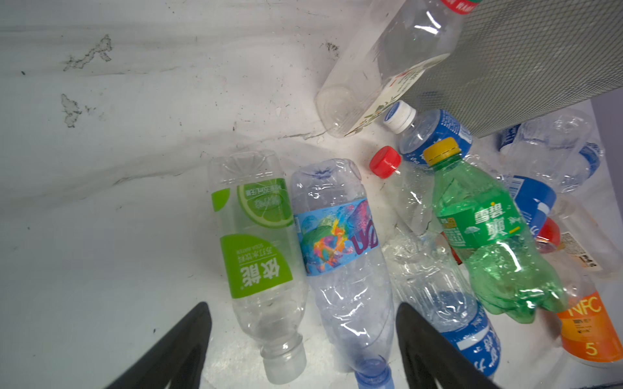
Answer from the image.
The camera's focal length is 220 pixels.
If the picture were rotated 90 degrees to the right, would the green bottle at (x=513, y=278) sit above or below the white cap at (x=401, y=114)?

below

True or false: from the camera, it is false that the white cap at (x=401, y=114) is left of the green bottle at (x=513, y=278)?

false

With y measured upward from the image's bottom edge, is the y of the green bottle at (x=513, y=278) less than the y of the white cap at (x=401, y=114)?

yes

